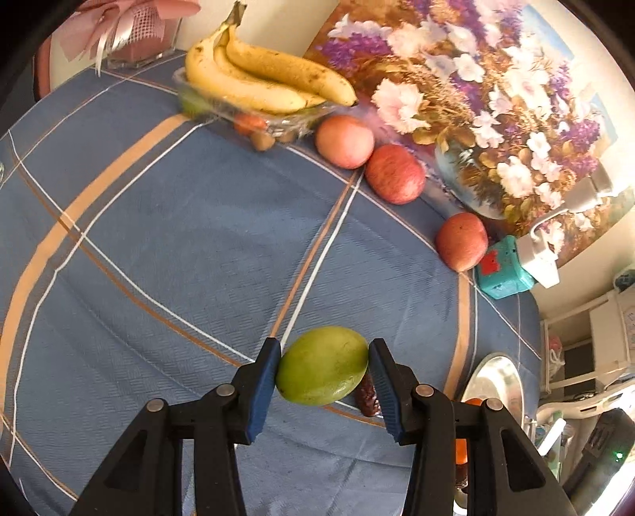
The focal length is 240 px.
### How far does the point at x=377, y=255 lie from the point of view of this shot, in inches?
approx. 9.9 in

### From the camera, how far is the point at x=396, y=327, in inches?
approx. 9.1 in

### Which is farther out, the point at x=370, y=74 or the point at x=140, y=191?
the point at x=370, y=74

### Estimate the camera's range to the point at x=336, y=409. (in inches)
approx. 7.1 in

